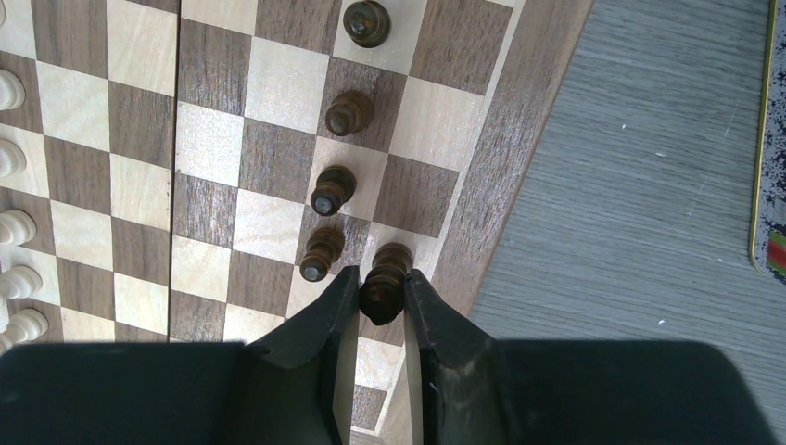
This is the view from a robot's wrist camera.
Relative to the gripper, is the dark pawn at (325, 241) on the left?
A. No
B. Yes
B
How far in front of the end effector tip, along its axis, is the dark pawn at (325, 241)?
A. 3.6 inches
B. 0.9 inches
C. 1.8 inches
B
